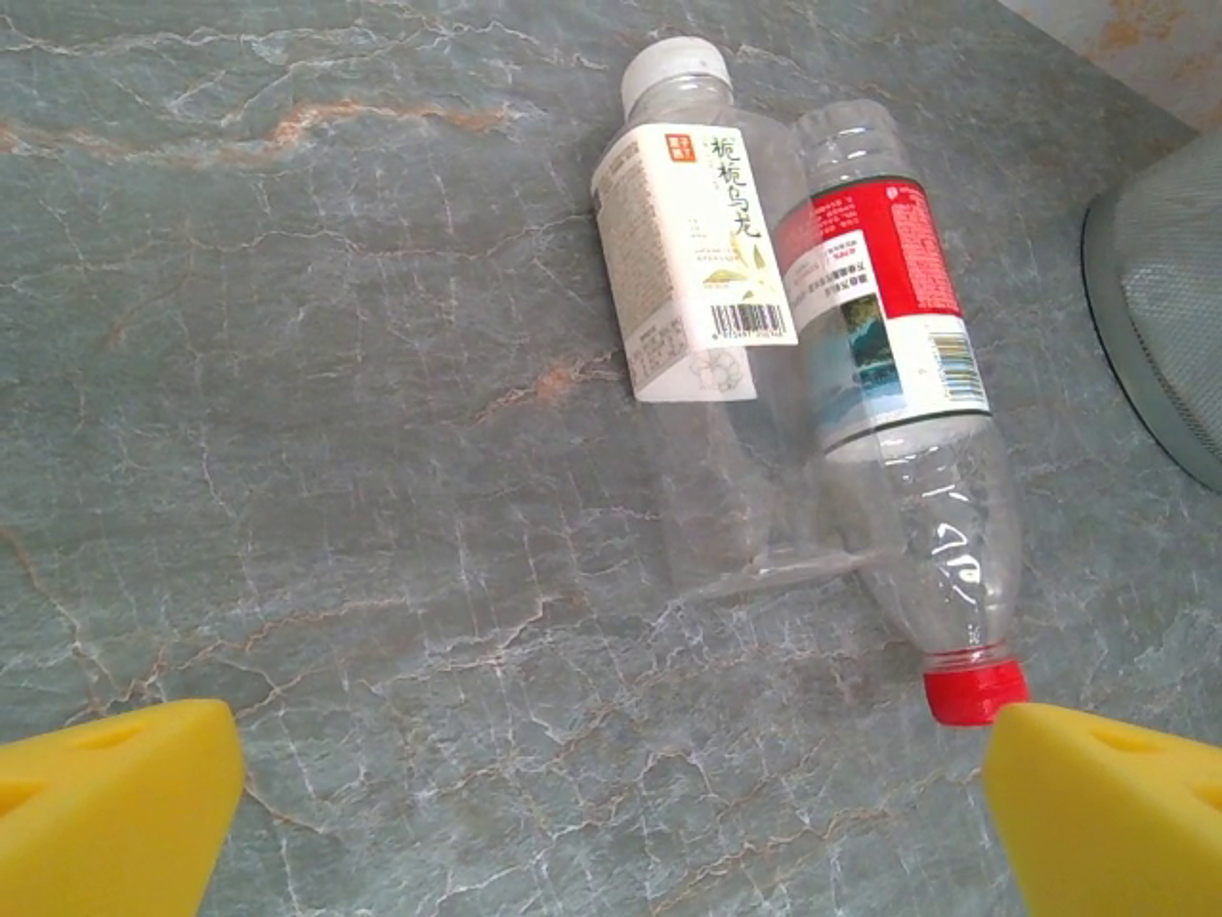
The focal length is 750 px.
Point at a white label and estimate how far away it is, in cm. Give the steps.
Location: (697, 287)
Edges: (662, 125), (723, 401)
Apparent size = √((723 - 662)² + (401 - 125)²) = 283 px
Real size ≈ 9.3 cm
Depth = focal length · real size / apparent size = 750 · 9.3 / 283 = 24.6 cm
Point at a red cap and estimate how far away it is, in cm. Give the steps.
Location: (965, 696)
Edges: (929, 703), (1025, 687)
Apparent size = √((1025 - 929)² + (703 - 687)²) = 97 px
Real size ≈ 3.1 cm
Depth = focal length · real size / apparent size = 750 · 3.1 / 97 = 24.0 cm
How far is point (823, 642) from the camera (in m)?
0.274
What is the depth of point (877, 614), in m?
0.290
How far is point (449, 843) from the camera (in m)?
0.197
